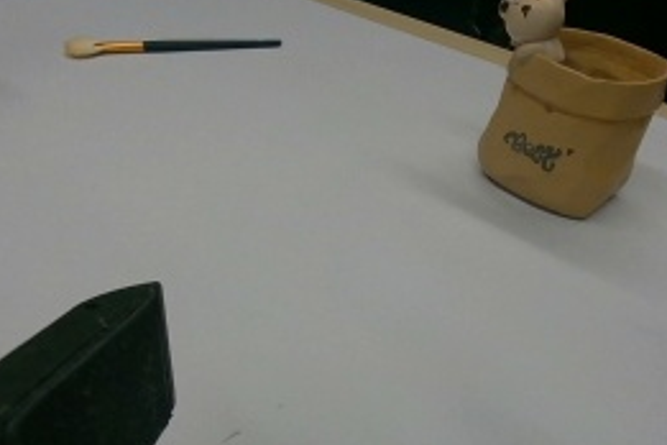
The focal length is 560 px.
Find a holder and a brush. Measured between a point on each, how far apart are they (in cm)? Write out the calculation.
Holder: pixel (573, 116), depth ≈ 26.6 cm
Brush: pixel (167, 47), depth ≈ 43.8 cm
Offset across the image ≈ 28.3 cm
Depth offset = 43.8 - 26.6 = 17.2 cm
Total distance = √(offset across the image² + depth offset²) = √(28.3² + 17.2²) = 33.1 cm
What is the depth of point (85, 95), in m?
0.37
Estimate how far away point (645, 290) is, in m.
0.26
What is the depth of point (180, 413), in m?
0.19
